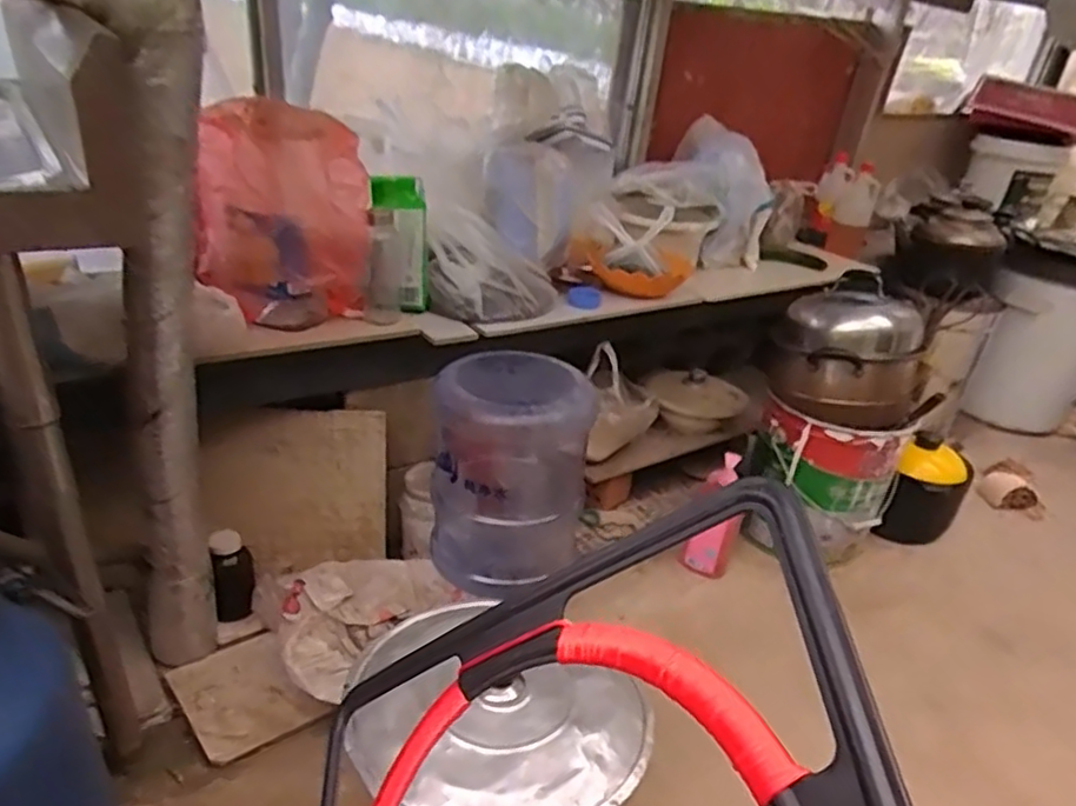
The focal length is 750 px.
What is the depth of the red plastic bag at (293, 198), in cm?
108.1
